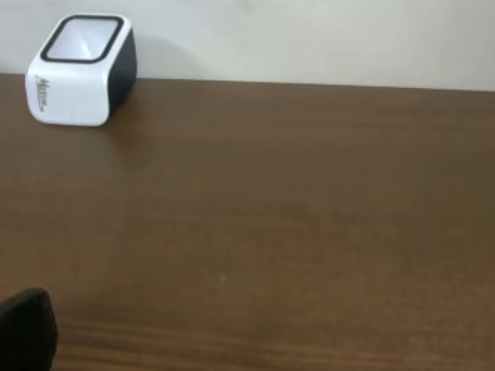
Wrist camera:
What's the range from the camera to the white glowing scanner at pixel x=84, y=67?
Approximately 49.9 centimetres
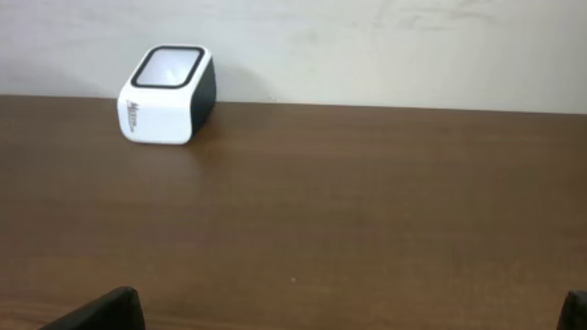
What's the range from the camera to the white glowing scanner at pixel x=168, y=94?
Approximately 49.8 centimetres
